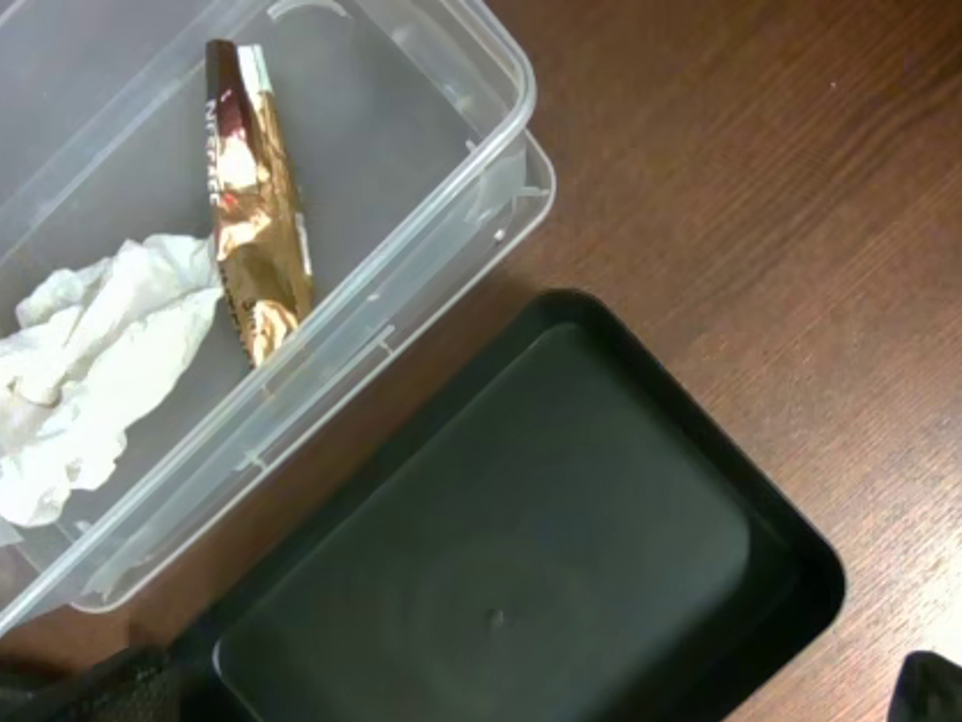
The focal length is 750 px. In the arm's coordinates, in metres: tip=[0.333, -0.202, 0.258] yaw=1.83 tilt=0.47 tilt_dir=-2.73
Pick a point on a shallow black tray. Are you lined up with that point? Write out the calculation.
Shallow black tray: pixel (515, 575)
Spot straight below the gripper: (575, 507)
Offset right in the picture ~ -0.029 m
Offset up in the picture ~ -0.033 m
Picture right, in the arm's axes = (cos(yaw), sin(yaw)) = (cos(1.83), sin(1.83)) = (-0.256, 0.967)
Picture up, in the arm's axes = (-sin(yaw), cos(yaw)) = (-0.967, -0.256)
Move = offset right * picture right + offset up * picture up = -0.029 * (-0.256, 0.967) + (-0.033) * (-0.967, -0.256) = (0.039, -0.020) m
Target = tip + move = (0.333, -0.202) + (0.039, -0.020) = (0.372, -0.222) m
Distance to move = sqrt(0.039**2 + (-0.020)**2) = 0.044 m
Lined up (within 0.02 m)? 0.044 >= 0.02, so no
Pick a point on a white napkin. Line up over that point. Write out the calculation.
White napkin: pixel (72, 367)
Spot straight below the gripper: (575, 507)
Offset right in the picture ~ -0.226 m
Offset up in the picture ~ 0.064 m
Picture right, in the arm's axes = (cos(yaw), sin(yaw)) = (cos(1.83), sin(1.83)) = (-0.256, 0.967)
Picture up, in the arm's axes = (-sin(yaw), cos(yaw)) = (-0.967, -0.256)
Move = offset right * picture right + offset up * picture up = -0.226 * (-0.256, 0.967) + 0.064 * (-0.967, -0.256) = (-0.004, -0.235) m
Target = tip + move = (0.333, -0.202) + (-0.004, -0.235) = (0.329, -0.437) m
Distance to move = sqrt((-0.004)**2 + (-0.235)**2) = 0.235 m
Lined up before moving (within 0.02 m)? 0.235 >= 0.02, so no
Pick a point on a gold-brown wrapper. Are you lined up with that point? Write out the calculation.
Gold-brown wrapper: pixel (254, 220)
Spot straight below the gripper: (575, 507)
Offset right in the picture ~ -0.141 m
Offset up in the picture ~ 0.128 m
Picture right, in the arm's axes = (cos(yaw), sin(yaw)) = (cos(1.83), sin(1.83)) = (-0.256, 0.967)
Picture up, in the arm's axes = (-sin(yaw), cos(yaw)) = (-0.967, -0.256)
Move = offset right * picture right + offset up * picture up = -0.141 * (-0.256, 0.967) + 0.128 * (-0.967, -0.256) = (-0.088, -0.169) m
Target = tip + move = (0.333, -0.202) + (-0.088, -0.169) = (0.245, -0.371) m
Distance to move = sqrt((-0.088)**2 + (-0.169)**2) = 0.191 m
Lined up (within 0.02 m)? 0.191 >= 0.02, so no
